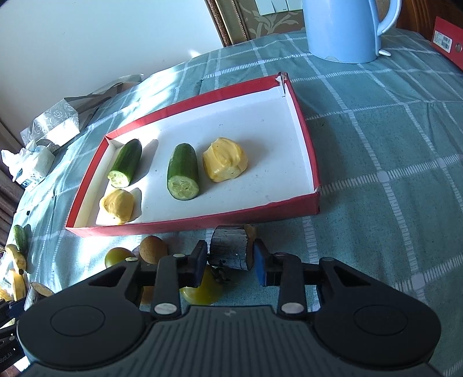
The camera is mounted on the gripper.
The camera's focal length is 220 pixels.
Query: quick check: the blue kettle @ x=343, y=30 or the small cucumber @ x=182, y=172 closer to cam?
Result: small cucumber
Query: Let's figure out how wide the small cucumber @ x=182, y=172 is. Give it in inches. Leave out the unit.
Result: 1.3
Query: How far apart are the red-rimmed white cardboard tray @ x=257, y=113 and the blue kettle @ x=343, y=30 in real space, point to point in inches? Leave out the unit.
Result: 9.3
